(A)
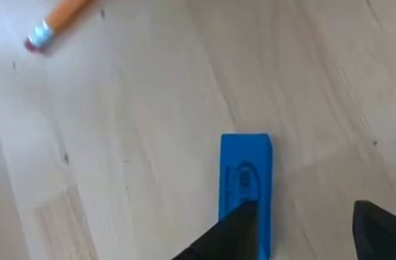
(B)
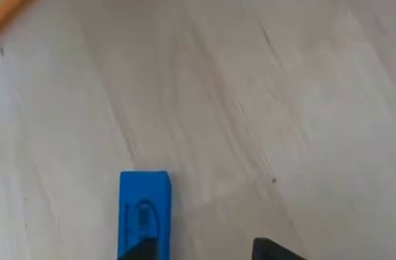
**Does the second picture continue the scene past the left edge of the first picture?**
No.

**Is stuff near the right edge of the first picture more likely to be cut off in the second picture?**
No.

